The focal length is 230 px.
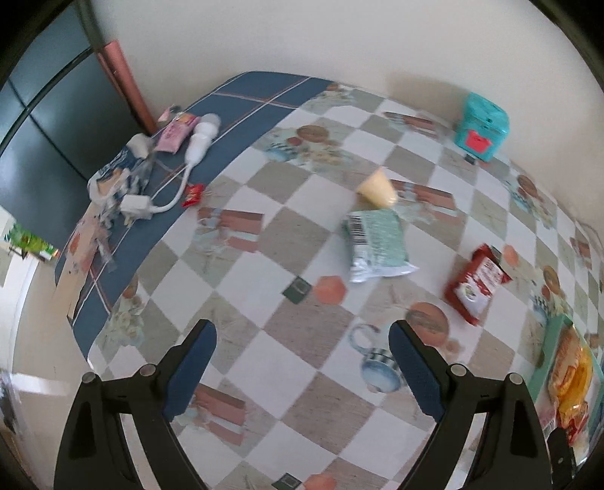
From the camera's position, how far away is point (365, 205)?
25.4cm

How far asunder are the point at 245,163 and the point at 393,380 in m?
0.320

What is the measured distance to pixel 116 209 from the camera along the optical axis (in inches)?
11.13

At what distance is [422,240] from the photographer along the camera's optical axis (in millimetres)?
231

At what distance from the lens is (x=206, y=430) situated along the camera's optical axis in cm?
17.2

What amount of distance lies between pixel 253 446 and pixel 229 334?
4.60 inches

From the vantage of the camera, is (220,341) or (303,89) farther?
(303,89)

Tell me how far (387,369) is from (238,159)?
0.323m

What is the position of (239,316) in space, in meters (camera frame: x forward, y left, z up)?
(0.219, 0.061, -0.056)

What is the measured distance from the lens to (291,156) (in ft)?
0.974

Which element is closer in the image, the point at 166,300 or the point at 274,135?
the point at 166,300

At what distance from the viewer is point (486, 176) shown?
259 mm

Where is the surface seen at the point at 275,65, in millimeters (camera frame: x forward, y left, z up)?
(424, 65, 480)

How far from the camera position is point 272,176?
0.285m

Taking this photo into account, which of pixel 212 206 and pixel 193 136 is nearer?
pixel 212 206

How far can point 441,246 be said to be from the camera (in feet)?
0.739

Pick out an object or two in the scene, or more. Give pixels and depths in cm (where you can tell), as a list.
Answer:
- yellow cup [378, 187]: 22.6 cm
- red packet [476, 287]: 17.8 cm
- checkered counter [264, 271]: 23.5 cm
- green packet [378, 245]: 20.5 cm
- teal box [482, 126]

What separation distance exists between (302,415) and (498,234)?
12.38 inches
